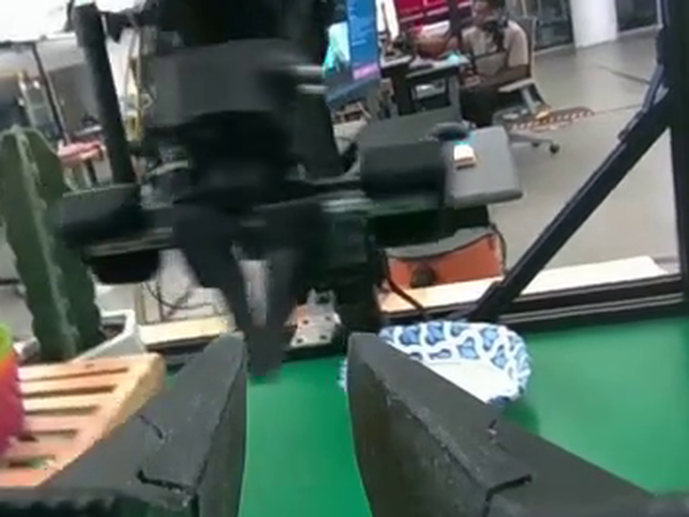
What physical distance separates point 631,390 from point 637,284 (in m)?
0.207

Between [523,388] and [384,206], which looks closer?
[384,206]

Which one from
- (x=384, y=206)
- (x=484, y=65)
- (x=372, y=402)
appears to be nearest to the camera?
(x=372, y=402)

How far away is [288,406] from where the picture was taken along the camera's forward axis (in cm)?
69.7

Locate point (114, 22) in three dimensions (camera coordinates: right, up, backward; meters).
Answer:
(-0.463, 0.478, -1.215)

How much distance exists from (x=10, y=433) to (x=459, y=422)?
1.222 feet

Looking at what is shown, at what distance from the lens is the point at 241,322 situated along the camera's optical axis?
294mm

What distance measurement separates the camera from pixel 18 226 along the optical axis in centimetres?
56.1

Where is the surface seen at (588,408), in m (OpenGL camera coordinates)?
(0.215, -0.135, -0.614)

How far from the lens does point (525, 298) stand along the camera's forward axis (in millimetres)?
813

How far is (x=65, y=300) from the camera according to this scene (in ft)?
1.900

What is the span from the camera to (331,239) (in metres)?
0.301

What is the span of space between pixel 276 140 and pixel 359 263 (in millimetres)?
77

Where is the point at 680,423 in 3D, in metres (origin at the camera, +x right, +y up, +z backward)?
(0.273, -0.137, -0.575)

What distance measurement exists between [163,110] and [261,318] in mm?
101

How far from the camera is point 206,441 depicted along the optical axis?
0.215 ft

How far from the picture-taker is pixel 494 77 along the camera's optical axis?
4825 mm

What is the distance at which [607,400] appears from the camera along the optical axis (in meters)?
0.622

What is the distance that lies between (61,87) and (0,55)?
0.545 meters

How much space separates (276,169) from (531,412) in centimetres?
43.5

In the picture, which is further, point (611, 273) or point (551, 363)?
point (611, 273)

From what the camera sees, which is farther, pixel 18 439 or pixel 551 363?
pixel 551 363

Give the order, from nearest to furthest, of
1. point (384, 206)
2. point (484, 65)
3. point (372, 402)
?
point (372, 402), point (384, 206), point (484, 65)
